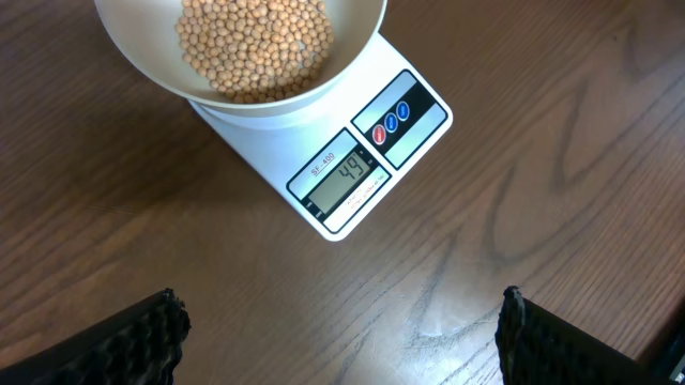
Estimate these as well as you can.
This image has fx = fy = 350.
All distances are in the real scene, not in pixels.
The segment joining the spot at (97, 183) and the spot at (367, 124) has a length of 21.9 cm.
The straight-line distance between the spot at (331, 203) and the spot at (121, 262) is 16.8 cm.
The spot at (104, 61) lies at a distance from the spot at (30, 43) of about 5.8 cm.
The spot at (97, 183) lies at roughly 27.2 cm from the camera.
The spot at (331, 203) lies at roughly 27.2 cm from the camera.
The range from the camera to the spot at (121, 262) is 26.6 cm.
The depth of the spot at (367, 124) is 28.0 cm.
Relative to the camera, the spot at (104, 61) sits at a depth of 28.5 cm.
